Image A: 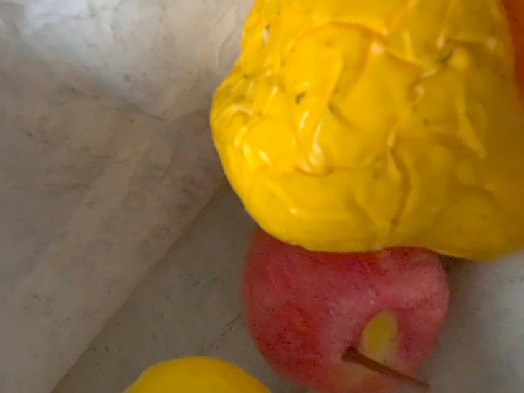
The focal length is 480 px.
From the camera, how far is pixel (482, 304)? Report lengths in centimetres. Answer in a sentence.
From the lens, pixel (482, 304) is about 16.5 cm away.
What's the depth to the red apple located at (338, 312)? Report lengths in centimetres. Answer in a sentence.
The camera sees the red apple located at (338, 312) at a depth of 13.4 cm.
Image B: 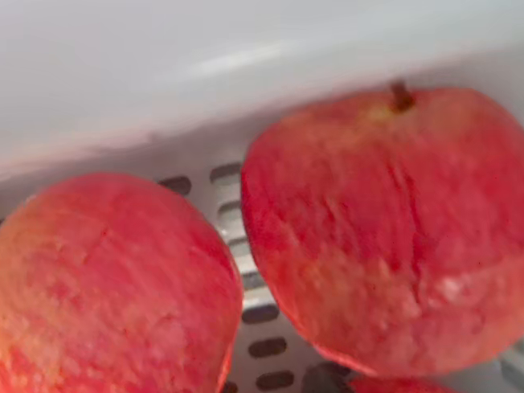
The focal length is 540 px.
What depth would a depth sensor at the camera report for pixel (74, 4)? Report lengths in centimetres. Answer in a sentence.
In camera coordinates, pixel (74, 4) has a depth of 3.8 cm.
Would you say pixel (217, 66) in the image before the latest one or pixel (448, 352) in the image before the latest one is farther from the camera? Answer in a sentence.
Between pixel (448, 352) in the image before the latest one and pixel (217, 66) in the image before the latest one, the one that lies farther from the camera is pixel (448, 352) in the image before the latest one.
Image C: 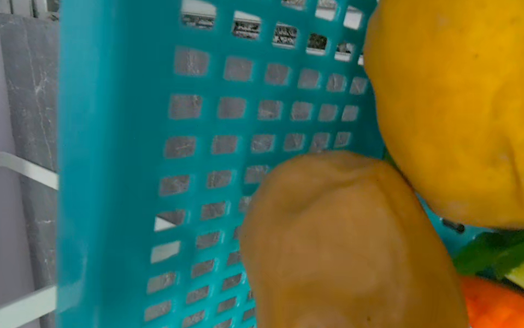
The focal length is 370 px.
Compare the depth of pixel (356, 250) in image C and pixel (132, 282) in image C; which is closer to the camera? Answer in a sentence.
When pixel (356, 250) in image C and pixel (132, 282) in image C are compared by distance to the camera, the closer is pixel (356, 250) in image C.
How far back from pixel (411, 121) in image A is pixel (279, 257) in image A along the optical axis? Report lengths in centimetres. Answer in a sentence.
How much farther pixel (279, 257) in image A is than pixel (411, 121) in image A from the camera: 4.7 cm.
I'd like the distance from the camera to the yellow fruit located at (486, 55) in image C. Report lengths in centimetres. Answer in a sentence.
From the look of it, the yellow fruit located at (486, 55) in image C is 7.0 cm from the camera.
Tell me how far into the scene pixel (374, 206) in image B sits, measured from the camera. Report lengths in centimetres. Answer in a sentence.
Pixel (374, 206) in image B is at a depth of 10.1 cm.
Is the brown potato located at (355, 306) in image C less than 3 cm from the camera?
nope
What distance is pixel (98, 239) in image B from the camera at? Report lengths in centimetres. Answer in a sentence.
The estimated depth of pixel (98, 239) in image B from the camera is 10.0 cm.
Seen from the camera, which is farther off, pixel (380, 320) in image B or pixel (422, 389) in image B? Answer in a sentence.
Comparing pixel (380, 320) in image B with pixel (422, 389) in image B, the object at greater depth is pixel (422, 389) in image B.
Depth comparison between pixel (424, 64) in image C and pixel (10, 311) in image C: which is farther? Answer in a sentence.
In terms of distance to the camera, between pixel (424, 64) in image C and pixel (10, 311) in image C the larger belongs to pixel (10, 311) in image C.
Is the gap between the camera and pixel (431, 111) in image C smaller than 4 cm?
nope
